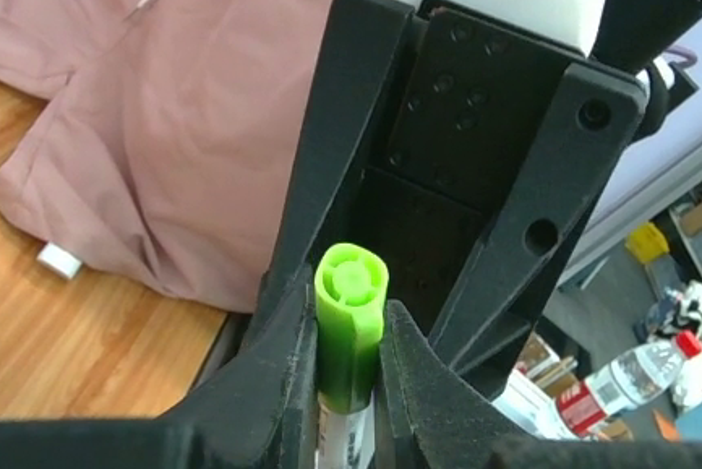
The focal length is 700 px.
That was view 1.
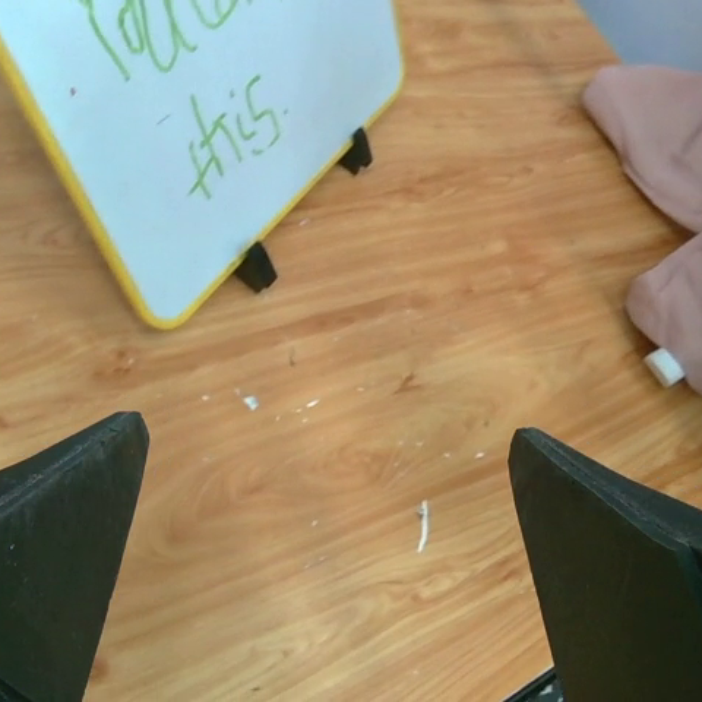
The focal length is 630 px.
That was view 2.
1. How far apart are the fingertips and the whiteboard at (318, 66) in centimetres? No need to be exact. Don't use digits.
thirty-seven centimetres
